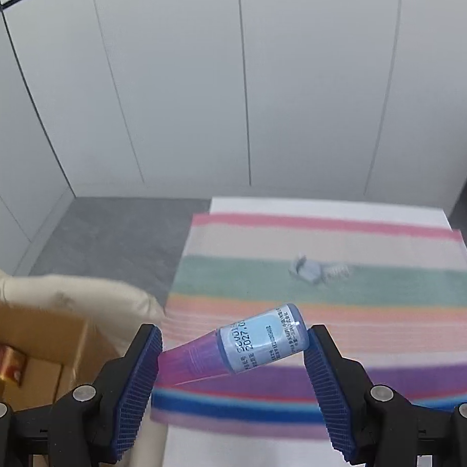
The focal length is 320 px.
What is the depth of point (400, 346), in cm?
43.0
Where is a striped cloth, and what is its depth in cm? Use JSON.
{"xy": [407, 312], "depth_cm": 46.6}
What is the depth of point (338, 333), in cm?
45.6
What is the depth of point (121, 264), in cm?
115.7
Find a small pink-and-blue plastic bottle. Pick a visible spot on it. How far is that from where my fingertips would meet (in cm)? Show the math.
Where the fingertips would meet: pixel (230, 334), depth: about 13.1 cm
Small pink-and-blue plastic bottle: pixel (254, 342), depth: about 10.1 cm
Ahead = object depth - fingertip depth = 10.1 - 13.1 = -3.0 cm
Right of the fingertips: about 0.8 cm
Down from the fingertips: about -0.5 cm
Distance = sqrt(ahead^2 + right^2 + down^2) = sqrt((-3.0)^2 + 0.8^2 + (-0.5)^2) = 3.1 cm
